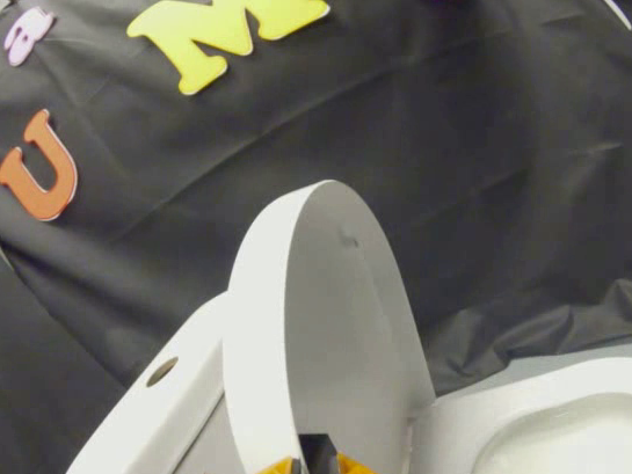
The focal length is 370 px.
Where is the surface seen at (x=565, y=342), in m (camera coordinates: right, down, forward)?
(0.784, 0.331, 0.933)

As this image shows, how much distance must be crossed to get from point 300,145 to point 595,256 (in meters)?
0.867

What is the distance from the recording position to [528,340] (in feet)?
3.235

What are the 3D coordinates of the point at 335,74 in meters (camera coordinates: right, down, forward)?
(0.044, -0.451, 0.811)

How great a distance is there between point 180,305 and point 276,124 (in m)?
0.659

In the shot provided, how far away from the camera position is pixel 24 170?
0.921 m

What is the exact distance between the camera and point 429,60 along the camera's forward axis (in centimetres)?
77.2

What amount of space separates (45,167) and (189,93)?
538 mm

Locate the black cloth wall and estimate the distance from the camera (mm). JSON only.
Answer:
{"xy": [494, 155], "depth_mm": 844}

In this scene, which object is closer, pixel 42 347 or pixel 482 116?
pixel 482 116

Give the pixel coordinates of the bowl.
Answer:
(569, 462)

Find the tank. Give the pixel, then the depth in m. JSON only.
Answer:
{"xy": [152, 434], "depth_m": 0.238}

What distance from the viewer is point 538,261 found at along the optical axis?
3.056 feet

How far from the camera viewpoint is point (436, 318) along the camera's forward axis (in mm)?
1036

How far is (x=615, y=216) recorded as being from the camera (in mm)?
763

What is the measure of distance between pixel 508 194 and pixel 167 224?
907 millimetres

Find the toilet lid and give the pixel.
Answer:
(320, 329)

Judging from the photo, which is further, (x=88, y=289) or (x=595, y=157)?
(x=88, y=289)

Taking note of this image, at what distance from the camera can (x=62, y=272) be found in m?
1.007

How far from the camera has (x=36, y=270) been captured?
101.9 centimetres
